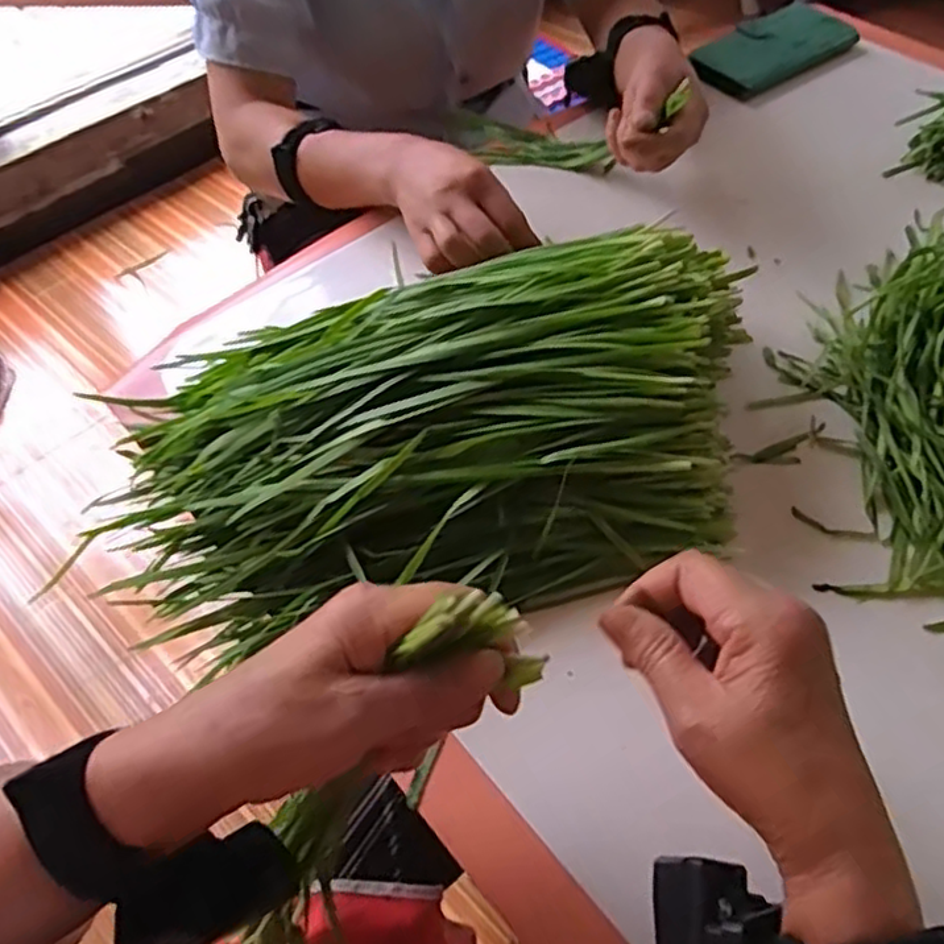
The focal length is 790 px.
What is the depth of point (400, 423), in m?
0.39
